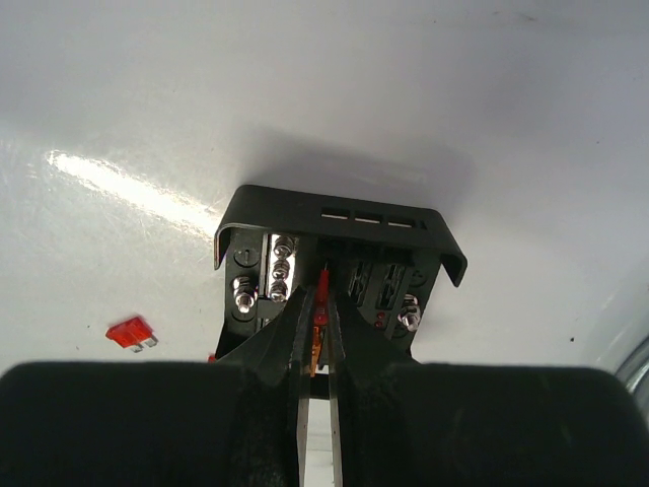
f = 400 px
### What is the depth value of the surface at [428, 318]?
Approx. 19.5 centimeters

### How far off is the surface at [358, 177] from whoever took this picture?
Approx. 15.5 centimeters

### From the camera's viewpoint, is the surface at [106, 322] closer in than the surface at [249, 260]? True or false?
False

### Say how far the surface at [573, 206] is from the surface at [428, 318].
Approx. 8.0 centimeters

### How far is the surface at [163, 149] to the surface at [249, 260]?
Approx. 5.3 centimeters

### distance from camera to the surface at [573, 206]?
Approx. 16.2 centimeters

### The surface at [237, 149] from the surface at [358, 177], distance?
Approx. 4.7 centimeters

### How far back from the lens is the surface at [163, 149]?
Approx. 14.9 centimeters

